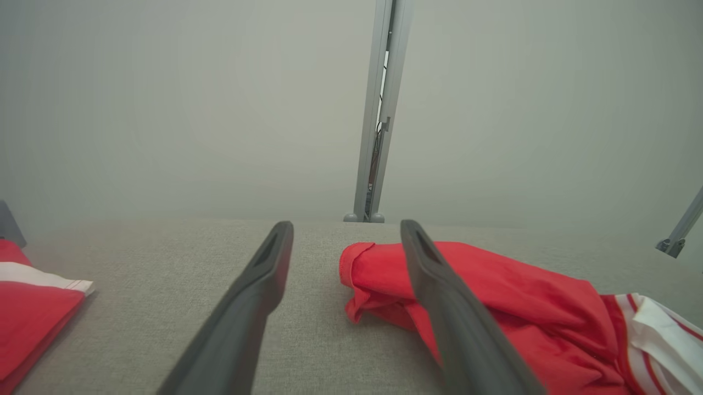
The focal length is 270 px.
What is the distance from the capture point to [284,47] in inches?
21.39

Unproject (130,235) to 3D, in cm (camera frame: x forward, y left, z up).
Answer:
(34.8, 29.5, -3.7)

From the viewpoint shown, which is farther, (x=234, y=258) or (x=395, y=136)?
(x=395, y=136)

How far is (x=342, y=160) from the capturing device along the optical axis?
0.67 m

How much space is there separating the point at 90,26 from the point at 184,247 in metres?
0.52

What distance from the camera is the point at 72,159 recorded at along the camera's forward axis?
1.934 ft

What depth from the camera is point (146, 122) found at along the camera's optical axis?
0.57m

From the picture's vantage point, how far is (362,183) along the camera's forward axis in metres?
0.70

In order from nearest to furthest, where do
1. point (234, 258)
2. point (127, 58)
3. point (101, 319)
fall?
point (101, 319) < point (234, 258) < point (127, 58)

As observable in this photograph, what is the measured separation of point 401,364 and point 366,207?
0.55m

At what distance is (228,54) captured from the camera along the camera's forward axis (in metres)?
0.54

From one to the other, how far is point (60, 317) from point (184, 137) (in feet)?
1.61

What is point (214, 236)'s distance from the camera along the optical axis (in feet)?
1.18

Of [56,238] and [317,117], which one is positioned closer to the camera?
[56,238]

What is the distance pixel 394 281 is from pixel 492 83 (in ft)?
1.97

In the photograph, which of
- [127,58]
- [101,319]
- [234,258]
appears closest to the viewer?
[101,319]

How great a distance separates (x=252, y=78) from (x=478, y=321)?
2.066ft

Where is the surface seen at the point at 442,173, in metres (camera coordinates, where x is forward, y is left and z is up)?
(0.706, -0.234, 0.090)

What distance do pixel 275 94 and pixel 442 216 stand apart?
53.5 cm

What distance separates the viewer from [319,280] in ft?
0.97

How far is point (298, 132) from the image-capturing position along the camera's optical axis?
0.62m

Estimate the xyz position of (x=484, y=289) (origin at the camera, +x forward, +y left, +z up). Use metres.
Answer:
(0.201, -0.099, -0.062)

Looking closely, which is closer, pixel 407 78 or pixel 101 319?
pixel 101 319
